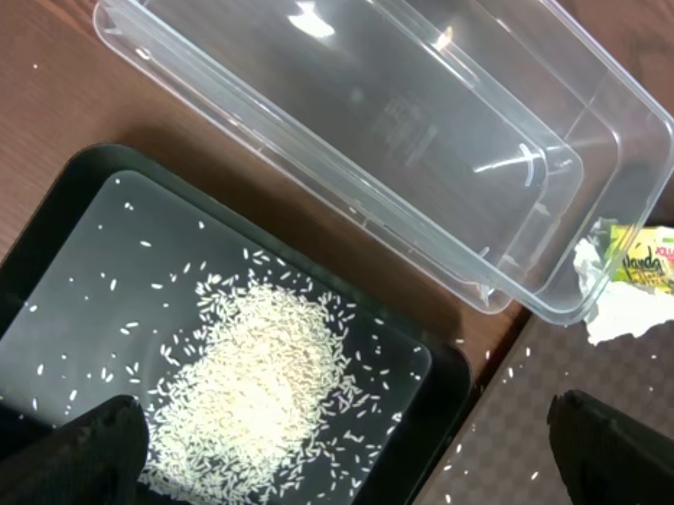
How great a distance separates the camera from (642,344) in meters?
0.376

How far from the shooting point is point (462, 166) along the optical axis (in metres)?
0.330

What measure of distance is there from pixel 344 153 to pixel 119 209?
14.4cm

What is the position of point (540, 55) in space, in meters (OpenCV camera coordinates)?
(0.115, -0.112, 0.262)

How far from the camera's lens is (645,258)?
0.351m

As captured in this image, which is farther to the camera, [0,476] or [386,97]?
[386,97]

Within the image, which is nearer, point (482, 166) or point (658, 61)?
point (482, 166)

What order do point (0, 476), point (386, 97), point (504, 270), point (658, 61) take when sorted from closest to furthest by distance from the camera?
point (0, 476) → point (386, 97) → point (504, 270) → point (658, 61)

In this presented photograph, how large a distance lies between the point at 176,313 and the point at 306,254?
0.090 meters

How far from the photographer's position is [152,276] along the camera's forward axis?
0.946 ft

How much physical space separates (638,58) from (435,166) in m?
0.202

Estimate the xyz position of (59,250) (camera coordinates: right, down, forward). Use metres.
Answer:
(-0.163, -0.001, 0.276)

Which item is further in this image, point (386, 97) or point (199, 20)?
point (386, 97)

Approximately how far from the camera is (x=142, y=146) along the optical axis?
0.286 meters

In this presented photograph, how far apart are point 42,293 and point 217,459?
0.148 m

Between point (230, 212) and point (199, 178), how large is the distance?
0.029 metres

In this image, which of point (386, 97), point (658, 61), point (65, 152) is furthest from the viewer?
point (658, 61)

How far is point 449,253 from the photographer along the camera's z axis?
23.8 centimetres

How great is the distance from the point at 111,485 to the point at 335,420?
0.814 feet

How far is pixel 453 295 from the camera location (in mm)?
338

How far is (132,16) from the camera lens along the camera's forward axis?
0.211m

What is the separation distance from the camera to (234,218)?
0.296m

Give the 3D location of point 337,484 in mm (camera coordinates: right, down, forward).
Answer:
(0, 161, 324)
